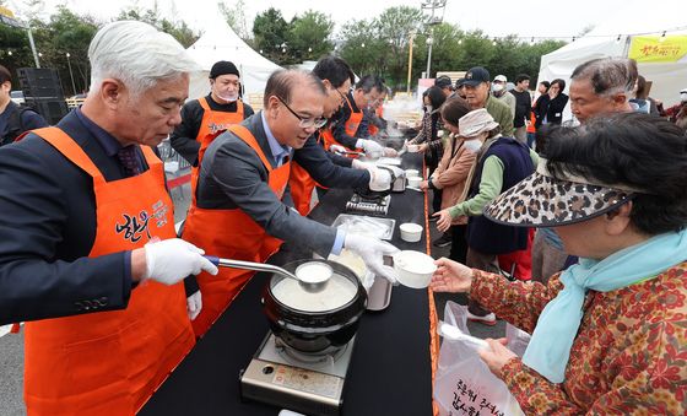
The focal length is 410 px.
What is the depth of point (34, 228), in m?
0.862
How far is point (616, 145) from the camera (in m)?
0.764
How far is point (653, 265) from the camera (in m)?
0.787
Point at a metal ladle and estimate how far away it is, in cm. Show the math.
Position in the image: (276, 270)
Edge pixels: (205, 257), (328, 280)
Size in the image = sqrt((328 - 205)^2 + (280 - 257)^2) = 125 px
Actual size: about 31.3 cm
Distance = focal length * actual size / size in the image = 410 * 31.3 / 125 = 102.7 cm
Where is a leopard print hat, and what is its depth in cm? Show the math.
Position in the image: (555, 200)
Edge pixels: (485, 208), (638, 190)
Size in the image = sqrt((638 - 485)^2 + (208 - 190)^2) = 154 px
Actual size: about 32.2 cm
Distance = focal length * actual size / size in the image = 410 * 32.2 / 154 = 85.7 cm
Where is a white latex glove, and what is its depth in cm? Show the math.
Position in the image: (174, 260)
Edge pixels: (146, 259), (216, 266)
Size in the image = sqrt((216 - 146)^2 + (266 - 259)^2) = 70 px
Actual size: about 16.7 cm
Distance = focal length * actual size / size in the image = 410 * 16.7 / 70 = 97.8 cm
